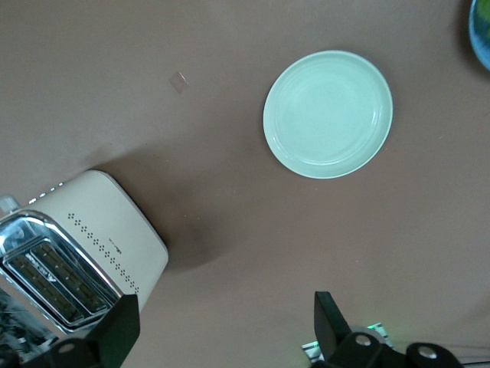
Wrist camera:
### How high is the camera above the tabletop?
Around 50.5 cm.

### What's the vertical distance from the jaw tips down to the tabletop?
Around 38.3 cm.

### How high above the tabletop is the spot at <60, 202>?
Around 14.1 cm.

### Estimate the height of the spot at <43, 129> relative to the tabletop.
Around 0.0 cm.

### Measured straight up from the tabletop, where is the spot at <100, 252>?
Around 15.6 cm.

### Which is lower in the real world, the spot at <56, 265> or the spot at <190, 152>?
The spot at <190, 152>.

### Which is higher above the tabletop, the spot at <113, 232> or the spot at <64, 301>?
The spot at <64, 301>.

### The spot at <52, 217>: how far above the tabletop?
Around 17.3 cm.

